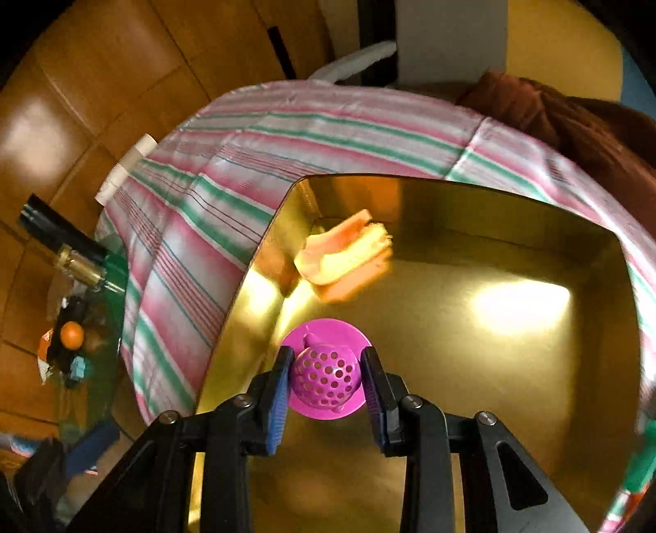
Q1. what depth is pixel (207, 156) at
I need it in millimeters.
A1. 361 mm.

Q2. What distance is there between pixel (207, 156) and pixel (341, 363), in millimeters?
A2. 422 mm.

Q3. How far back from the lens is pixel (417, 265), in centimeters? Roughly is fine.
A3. 18 cm.

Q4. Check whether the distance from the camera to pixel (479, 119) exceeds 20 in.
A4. No.

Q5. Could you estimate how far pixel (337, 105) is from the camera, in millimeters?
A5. 322 mm.

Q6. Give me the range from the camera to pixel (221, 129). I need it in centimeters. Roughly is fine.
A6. 40 cm.

